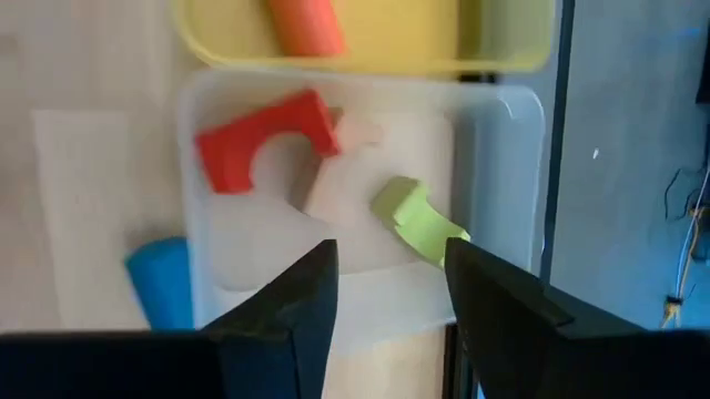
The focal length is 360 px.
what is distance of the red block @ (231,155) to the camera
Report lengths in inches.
6.8 in
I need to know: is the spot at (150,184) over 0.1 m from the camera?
yes
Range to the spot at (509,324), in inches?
2.8 in
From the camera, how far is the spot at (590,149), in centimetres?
168.6 cm
